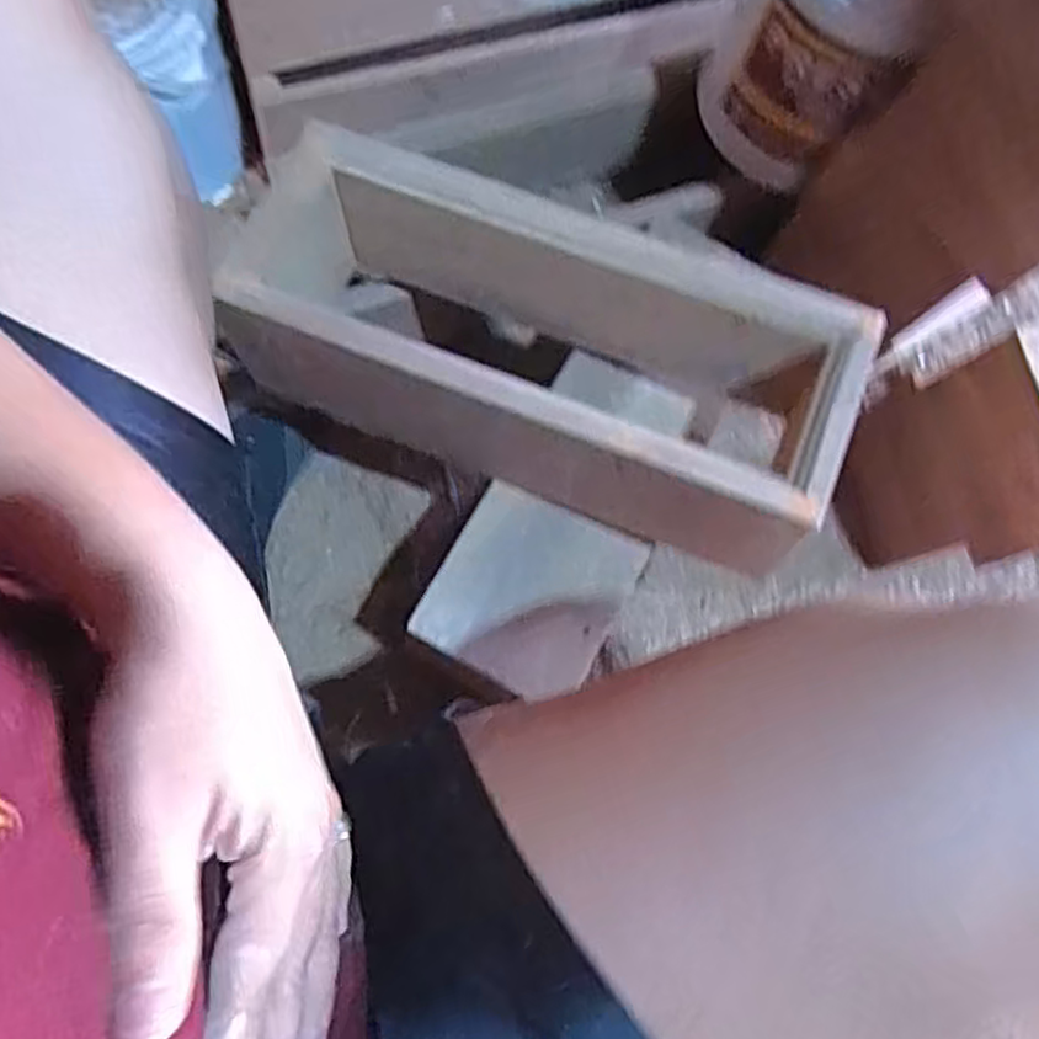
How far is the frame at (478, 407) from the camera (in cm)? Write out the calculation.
Edge pixels: (224, 239), (848, 445)
True size ≈ 44.4 cm
Size in the image = √((848 − 224)² + (445 − 239)²) = 657 px
Focal length ≈ 870 px
Distance from the camera = focal length × true size ÷ size in the image = 870 × 44.4 ÷ 657 = 58.8 cm
